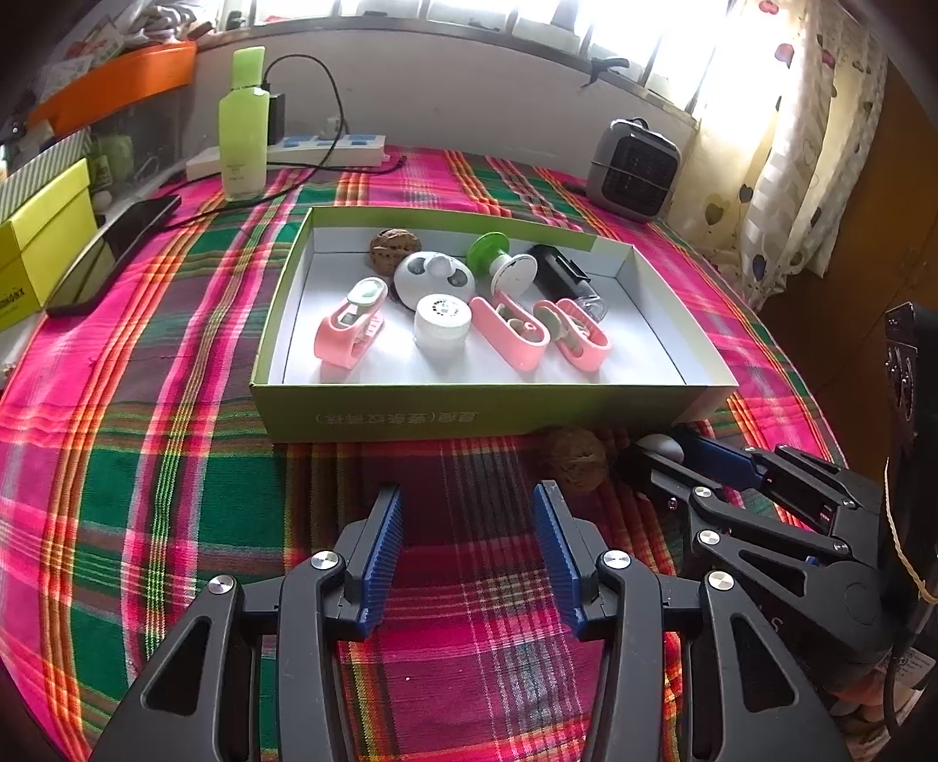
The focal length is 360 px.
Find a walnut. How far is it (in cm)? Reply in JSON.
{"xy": [395, 246], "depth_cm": 19.0}
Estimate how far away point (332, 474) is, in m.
0.129
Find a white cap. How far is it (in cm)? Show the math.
Pixel: (441, 325)
Endpoints: (414, 319), (467, 334)
Apparent size = √((467 − 414)² + (334 − 319)²) = 55 px
Real size ≈ 2.6 cm
Depth = focal length × real size / apparent size = 360 × 2.6 / 55 = 17.0 cm
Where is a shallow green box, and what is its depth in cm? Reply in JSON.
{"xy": [375, 413], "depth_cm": 12.2}
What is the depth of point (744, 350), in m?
0.273
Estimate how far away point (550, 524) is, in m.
0.094
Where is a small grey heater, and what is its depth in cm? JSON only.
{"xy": [633, 170], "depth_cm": 35.9}
